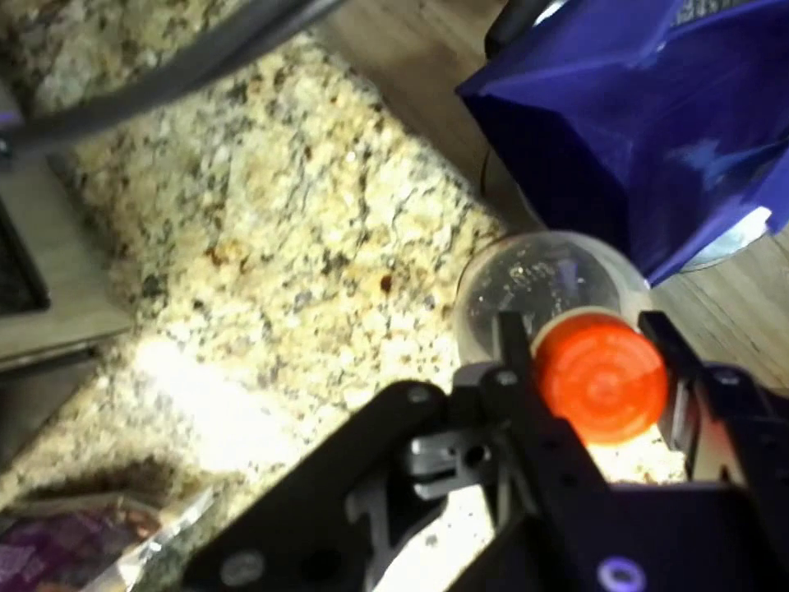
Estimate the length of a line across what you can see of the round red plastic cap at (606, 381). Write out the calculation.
Real size: about 3.2 cm
Edges: (553, 328), (650, 425)
Size in pixels = sqrt((650 - 553)^2 + (425 - 328)^2) = 137 px
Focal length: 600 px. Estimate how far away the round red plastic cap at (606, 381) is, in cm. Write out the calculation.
Depth = focal length * real size / size in pixels = 600 * 3.2 / 137 = 14.0 cm
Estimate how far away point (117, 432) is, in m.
0.36
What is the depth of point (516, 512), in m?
0.10
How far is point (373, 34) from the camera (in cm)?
116.9
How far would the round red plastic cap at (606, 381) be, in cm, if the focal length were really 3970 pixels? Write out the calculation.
Depth = focal length * real size / size in pixels = 3970 * 3.2 / 137 = 92.7 cm
